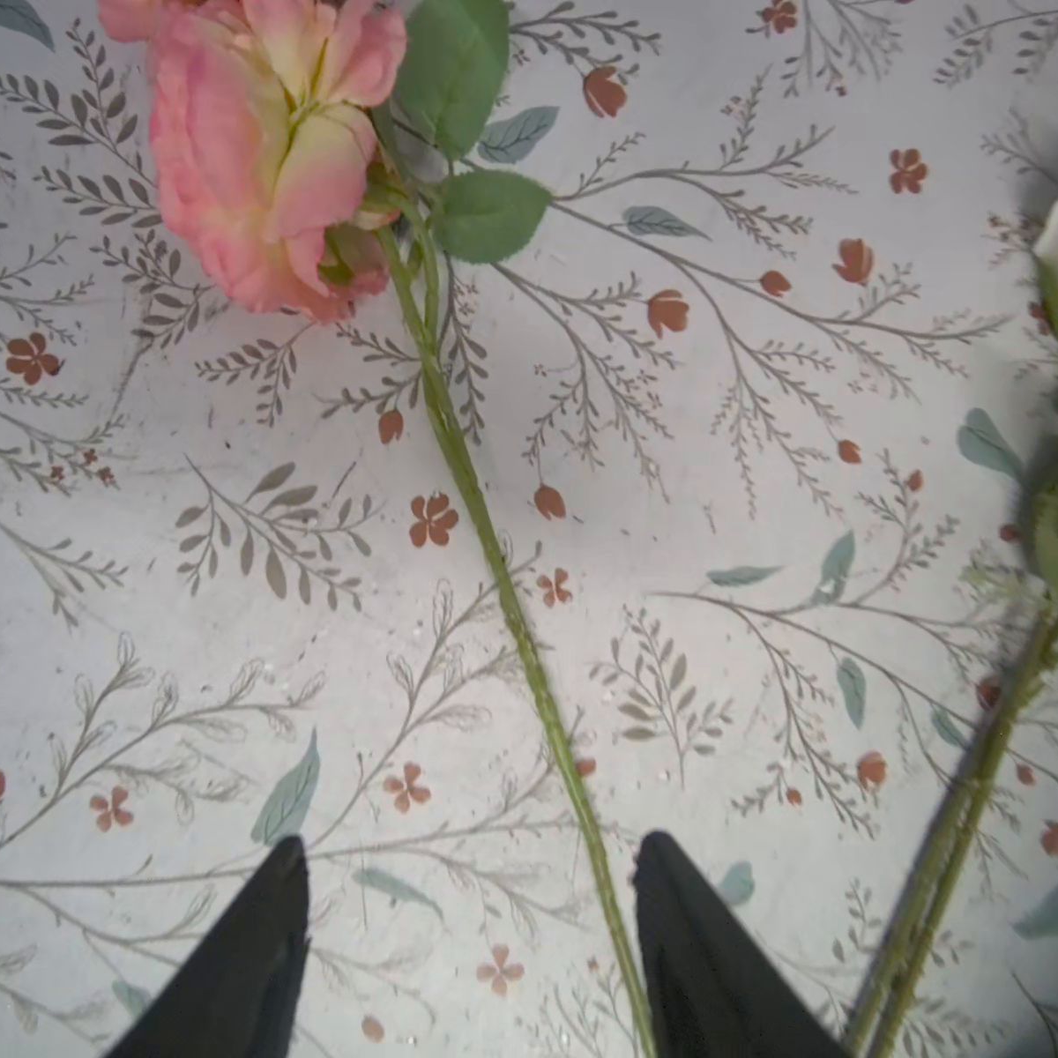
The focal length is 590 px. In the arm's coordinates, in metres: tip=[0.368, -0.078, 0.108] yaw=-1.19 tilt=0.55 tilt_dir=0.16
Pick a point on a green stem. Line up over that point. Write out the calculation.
Green stem: at (438, 402)
Spot straight below the gripper: (426, 724)
Offset right in the image: about 0.003 m
Offset up in the image: about 0.093 m
Image right, in the arm's axes = (cos(yaw), sin(yaw)) = (cos(-1.19), sin(-1.19)) = (0.372, -0.928)
Image up, in the arm's axes = (-sin(yaw), cos(yaw)) = (0.928, 0.372)
Move = offset right * image right + offset up * image up = 0.003 * (0.372, -0.928) + 0.093 * (0.928, 0.372) = (0.087, 0.032) m
Goal = tip + move = (0.368, -0.078) + (0.087, 0.032) = (0.455, -0.046) m
Distance to move = sqrt(0.087^2 + 0.032^2) = 0.093 m
Lined up before the move (within 0.02 m)? 0.093 >= 0.02, so no
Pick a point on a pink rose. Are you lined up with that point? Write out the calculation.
Pink rose: at (268, 71)
Spot straight below the gripper: (426, 724)
Offset right in the image: about -0.040 m
Offset up in the image: about 0.151 m
Image right, in the arm's axes = (cos(yaw), sin(yaw)) = (cos(-1.19), sin(-1.19)) = (0.372, -0.928)
Image up, in the arm's axes = (-sin(yaw), cos(yaw)) = (0.928, 0.372)
Move = offset right * image right + offset up * image up = -0.040 * (0.372, -0.928) + 0.151 * (0.928, 0.372) = (0.125, 0.093) m
Goal = tip + move = (0.368, -0.078) + (0.125, 0.093) = (0.493, 0.015) m
Distance to move = sqrt(0.125^2 + 0.093^2) = 0.156 m
Lined up (within 0.02 m)? 0.156 >= 0.02, so no
